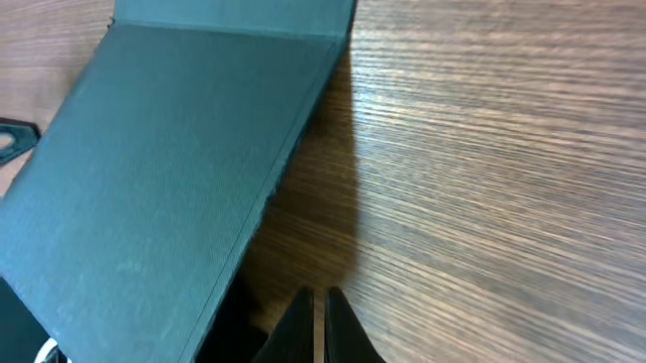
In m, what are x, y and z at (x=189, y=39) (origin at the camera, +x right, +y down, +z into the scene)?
(-0.076, -0.082, 0.190)

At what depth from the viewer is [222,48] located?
17.5cm

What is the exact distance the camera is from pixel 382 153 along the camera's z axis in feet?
0.468

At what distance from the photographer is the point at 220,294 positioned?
12.5 centimetres

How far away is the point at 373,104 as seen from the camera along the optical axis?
0.466ft

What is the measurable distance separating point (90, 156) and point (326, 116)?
0.464 feet

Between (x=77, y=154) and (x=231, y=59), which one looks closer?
(x=231, y=59)

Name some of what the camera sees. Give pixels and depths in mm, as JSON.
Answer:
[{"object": "lid", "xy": [173, 172], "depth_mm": 156}]

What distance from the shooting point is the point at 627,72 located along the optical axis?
0.324 ft

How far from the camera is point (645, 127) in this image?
9.8 cm

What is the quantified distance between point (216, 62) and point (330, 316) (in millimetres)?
148

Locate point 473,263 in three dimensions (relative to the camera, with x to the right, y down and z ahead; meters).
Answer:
(0.060, 0.032, 0.127)

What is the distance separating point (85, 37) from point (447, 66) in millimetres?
291

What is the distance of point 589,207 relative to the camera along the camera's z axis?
107 mm

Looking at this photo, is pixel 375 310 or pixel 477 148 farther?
pixel 375 310

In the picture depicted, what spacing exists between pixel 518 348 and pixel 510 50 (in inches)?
4.30

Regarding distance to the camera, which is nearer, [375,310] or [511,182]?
[511,182]

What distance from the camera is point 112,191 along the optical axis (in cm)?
17.0
